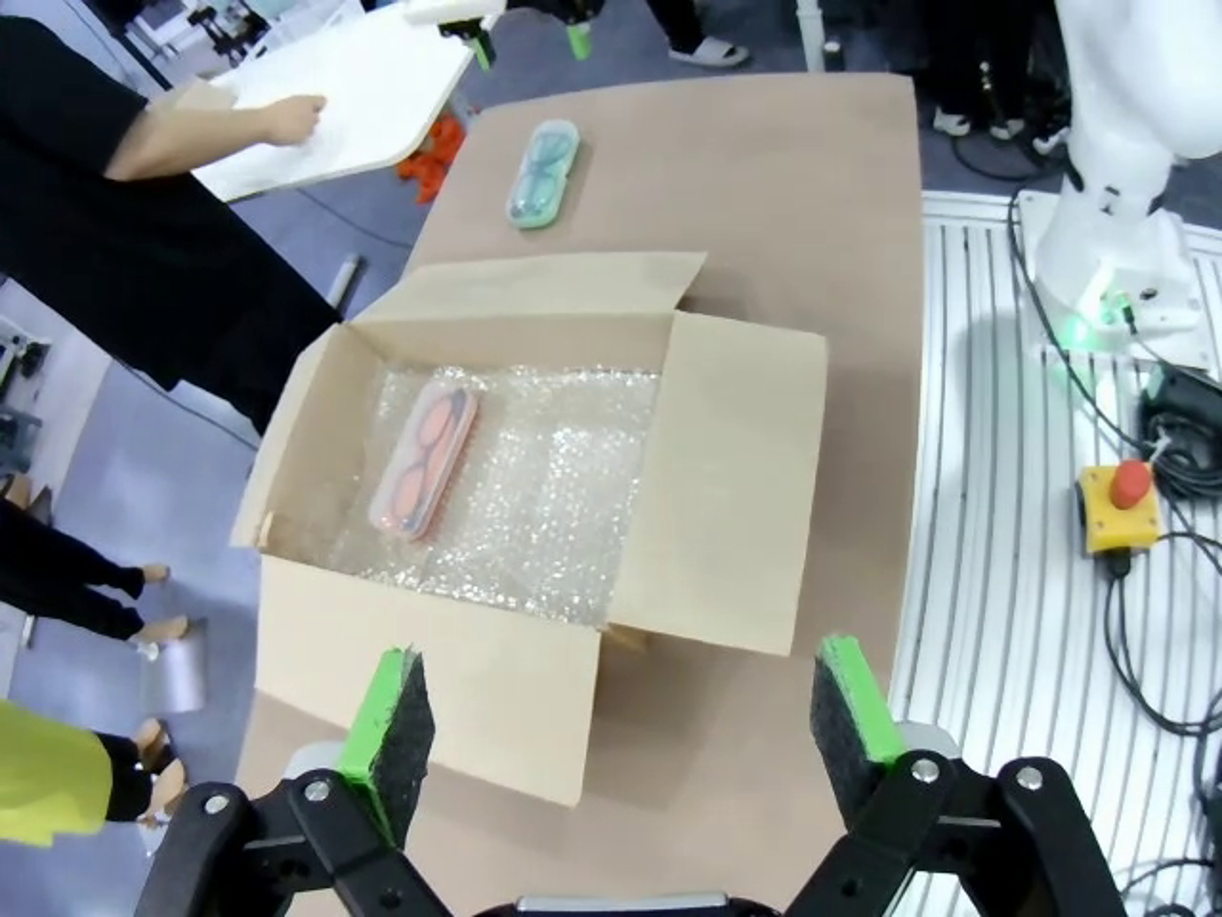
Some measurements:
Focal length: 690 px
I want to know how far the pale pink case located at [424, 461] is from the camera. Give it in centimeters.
64.5
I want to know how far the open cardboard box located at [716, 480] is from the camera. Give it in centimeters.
47.1
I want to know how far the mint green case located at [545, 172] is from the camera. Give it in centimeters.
76.6
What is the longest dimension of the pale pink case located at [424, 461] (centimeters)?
15.6
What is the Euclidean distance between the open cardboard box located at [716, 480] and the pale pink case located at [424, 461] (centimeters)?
30.5
